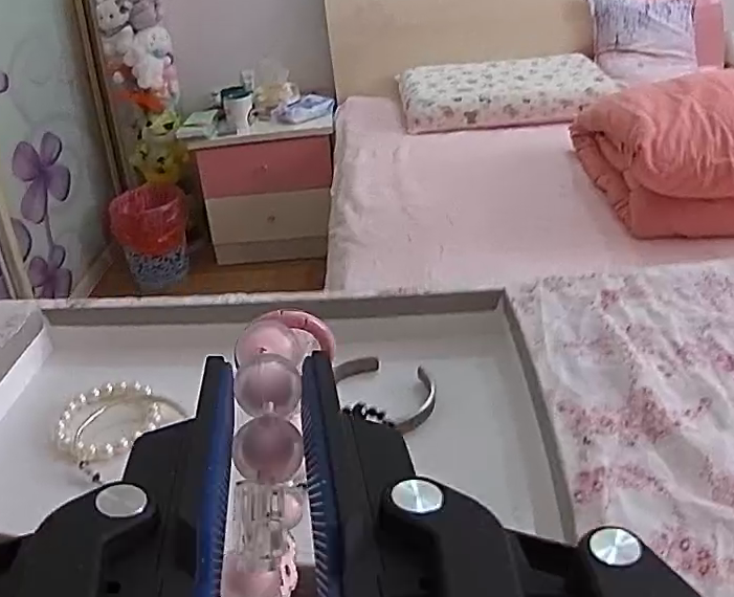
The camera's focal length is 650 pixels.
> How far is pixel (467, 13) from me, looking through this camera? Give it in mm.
Approx. 2028 mm.
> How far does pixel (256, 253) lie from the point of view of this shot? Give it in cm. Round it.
Approx. 215 cm.
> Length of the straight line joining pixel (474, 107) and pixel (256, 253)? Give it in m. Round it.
Approx. 0.88 m.
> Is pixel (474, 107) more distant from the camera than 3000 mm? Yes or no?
No.
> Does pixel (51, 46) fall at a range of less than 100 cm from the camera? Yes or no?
No.
